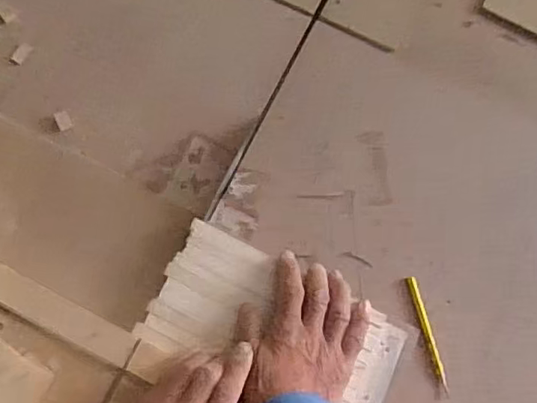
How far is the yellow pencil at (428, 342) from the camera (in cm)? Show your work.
Opposite edges: (409, 276), (446, 394)
True size across the view ~ 12.9 cm
Size in the image = sqrt((446 - 409)**2 + (394 - 276)**2) = 124 px
Focal length ~ 540 px
Depth = focal length * true size / size in the image = 540 * 12.9 / 124 = 56.2 cm
